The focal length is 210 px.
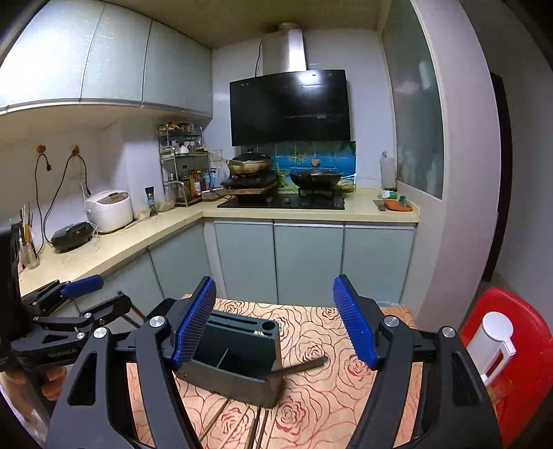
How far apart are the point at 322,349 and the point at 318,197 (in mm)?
1060

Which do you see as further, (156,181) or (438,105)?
(156,181)

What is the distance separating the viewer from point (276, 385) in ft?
0.877

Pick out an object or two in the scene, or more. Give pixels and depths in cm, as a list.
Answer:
- long dark handle (301, 366): 17.2 cm
- kitchen counter (138, 238): 81.1 cm
- stove (282, 201): 126.4 cm
- rice cooker (108, 210): 84.8 cm

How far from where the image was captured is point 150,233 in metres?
0.862

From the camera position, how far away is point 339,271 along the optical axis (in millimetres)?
1095

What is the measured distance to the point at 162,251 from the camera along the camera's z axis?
0.915 metres

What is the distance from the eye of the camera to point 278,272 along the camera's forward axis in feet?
3.951

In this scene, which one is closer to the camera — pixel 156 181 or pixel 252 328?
pixel 252 328

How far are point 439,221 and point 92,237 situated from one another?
166.4cm

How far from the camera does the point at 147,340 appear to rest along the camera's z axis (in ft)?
0.199

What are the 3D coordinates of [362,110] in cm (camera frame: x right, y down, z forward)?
(62.0, -82.8, 125.6)

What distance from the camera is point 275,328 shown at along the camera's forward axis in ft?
0.871

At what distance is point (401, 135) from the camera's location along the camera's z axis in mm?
1116

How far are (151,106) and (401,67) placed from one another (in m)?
1.498

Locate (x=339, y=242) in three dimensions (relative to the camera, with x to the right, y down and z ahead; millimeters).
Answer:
(328, 79, 1042)

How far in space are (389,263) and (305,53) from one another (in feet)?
4.963

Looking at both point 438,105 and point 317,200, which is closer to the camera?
point 438,105
